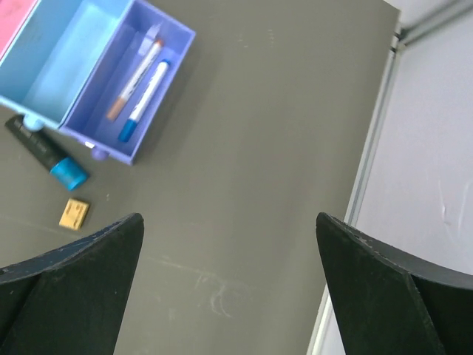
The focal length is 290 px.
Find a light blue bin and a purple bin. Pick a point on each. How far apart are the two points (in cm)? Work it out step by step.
Light blue bin: pixel (48, 63), depth ≈ 35.0 cm
Purple bin: pixel (87, 125), depth ≈ 35.9 cm
Gap across the image ≈ 8.7 cm
Depth gap = 35.9 − 35.0 = 0.9 cm
Distance = √(gap across the image² + depth gap²) = √(8.7² + 0.9²) = 8.7 cm
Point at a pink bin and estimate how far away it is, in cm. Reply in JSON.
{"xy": [15, 11], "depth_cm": 34.2}
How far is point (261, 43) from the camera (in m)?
0.435
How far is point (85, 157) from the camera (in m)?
0.363
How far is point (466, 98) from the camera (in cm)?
40.2
